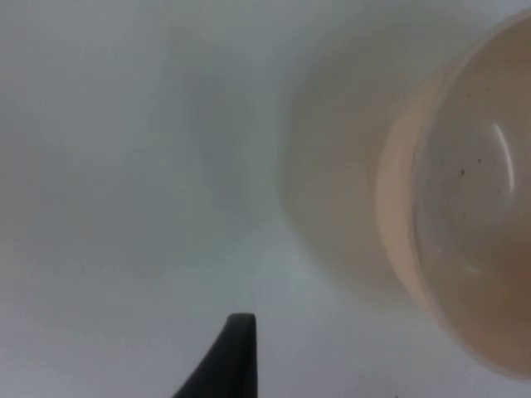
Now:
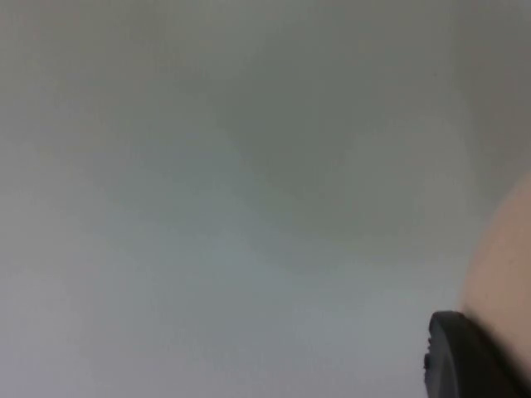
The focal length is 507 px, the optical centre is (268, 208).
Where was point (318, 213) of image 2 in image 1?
[93, 209]
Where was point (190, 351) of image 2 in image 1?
out of view
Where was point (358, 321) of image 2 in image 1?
[178, 314]
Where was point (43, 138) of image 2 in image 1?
out of view
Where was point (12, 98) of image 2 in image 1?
out of view
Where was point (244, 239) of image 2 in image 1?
[12, 260]
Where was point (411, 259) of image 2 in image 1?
[214, 231]
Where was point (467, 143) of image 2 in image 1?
[229, 98]
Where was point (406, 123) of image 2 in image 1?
[158, 90]
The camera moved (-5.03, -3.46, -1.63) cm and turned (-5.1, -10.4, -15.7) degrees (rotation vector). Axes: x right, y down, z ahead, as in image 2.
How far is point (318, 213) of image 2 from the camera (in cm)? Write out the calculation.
Same point in image 1: (93, 209)
Lens distortion: small
Corrected for the turn = (93, 209) rotated by (5.1, 10.4, 15.7) degrees = (201, 132)
Parallax in x = 201 - 318 = -117 px
Pixels from centre = 201 - 268 = -67 px
Depth = (focal length * move right - pixels from centre * move ahead) / parallax = (507 * (-5.03) - (-67) * (-1.63)) / (-117) = (-2550.21 - 109.21) / (-117) = -2659.42 / (-117) = 22.7 cm
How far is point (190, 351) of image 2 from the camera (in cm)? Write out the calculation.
Same point in image 1: out of view, so can't triangulate
Depth ~ 24.1 cm
